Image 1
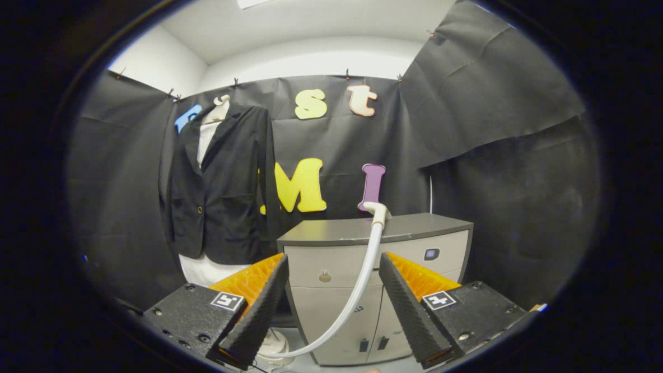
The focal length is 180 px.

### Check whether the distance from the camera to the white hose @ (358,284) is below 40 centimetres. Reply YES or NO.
YES

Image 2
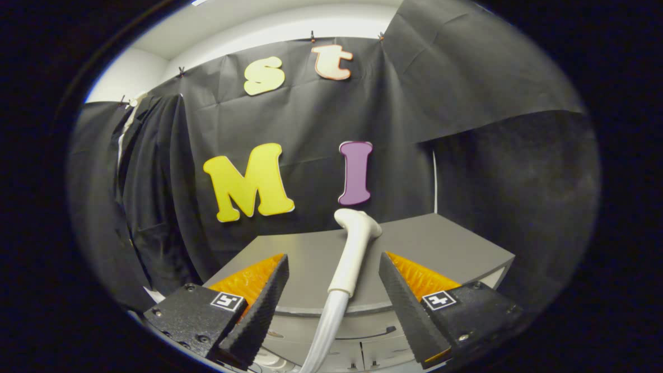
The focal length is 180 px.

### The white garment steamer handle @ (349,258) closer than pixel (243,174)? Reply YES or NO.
YES

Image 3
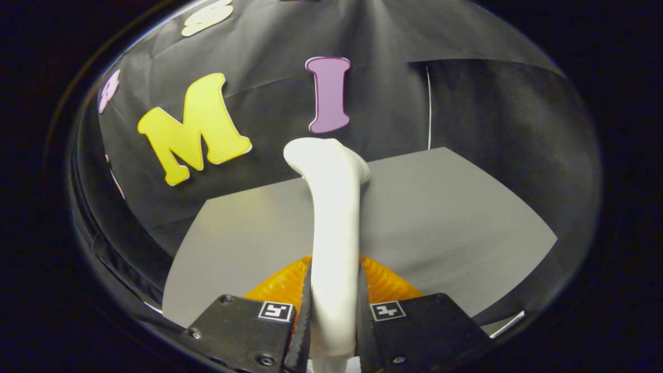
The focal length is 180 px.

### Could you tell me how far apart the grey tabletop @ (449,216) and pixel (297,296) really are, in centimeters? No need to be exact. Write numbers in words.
eighteen centimetres

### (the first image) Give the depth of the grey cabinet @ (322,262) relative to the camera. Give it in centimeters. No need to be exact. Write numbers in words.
forty-one centimetres

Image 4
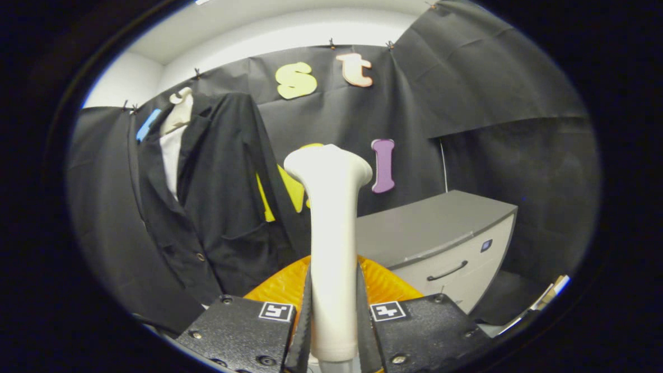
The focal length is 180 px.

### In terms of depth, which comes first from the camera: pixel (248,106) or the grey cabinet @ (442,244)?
the grey cabinet @ (442,244)

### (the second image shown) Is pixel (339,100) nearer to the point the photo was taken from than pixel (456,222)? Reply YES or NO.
NO

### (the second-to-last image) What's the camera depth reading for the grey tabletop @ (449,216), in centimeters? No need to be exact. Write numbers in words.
seventeen centimetres

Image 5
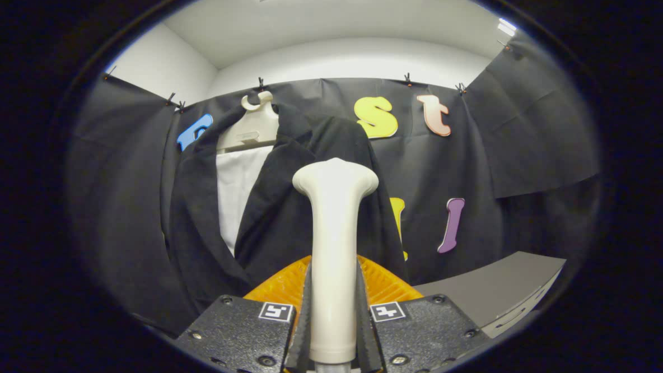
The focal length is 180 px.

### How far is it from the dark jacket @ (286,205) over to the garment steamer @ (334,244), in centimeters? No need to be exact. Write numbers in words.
fourteen centimetres

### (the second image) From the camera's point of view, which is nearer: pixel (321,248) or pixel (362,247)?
pixel (362,247)

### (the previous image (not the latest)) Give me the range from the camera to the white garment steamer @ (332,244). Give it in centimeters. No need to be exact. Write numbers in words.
twelve centimetres

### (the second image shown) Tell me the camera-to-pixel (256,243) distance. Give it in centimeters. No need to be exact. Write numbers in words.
forty-three centimetres

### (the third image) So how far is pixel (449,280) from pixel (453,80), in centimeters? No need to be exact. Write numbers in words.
fifty-four centimetres

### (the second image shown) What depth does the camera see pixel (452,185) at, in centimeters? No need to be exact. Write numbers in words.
fifty-seven centimetres

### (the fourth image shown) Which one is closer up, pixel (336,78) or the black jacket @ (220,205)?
the black jacket @ (220,205)

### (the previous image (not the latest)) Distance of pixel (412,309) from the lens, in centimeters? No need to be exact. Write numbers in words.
six centimetres

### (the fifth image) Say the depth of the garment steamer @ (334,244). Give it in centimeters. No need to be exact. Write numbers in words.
twelve centimetres

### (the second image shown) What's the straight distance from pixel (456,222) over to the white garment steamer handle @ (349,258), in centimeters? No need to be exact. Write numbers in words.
fifty-seven centimetres

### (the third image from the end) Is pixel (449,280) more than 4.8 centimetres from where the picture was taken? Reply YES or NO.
YES

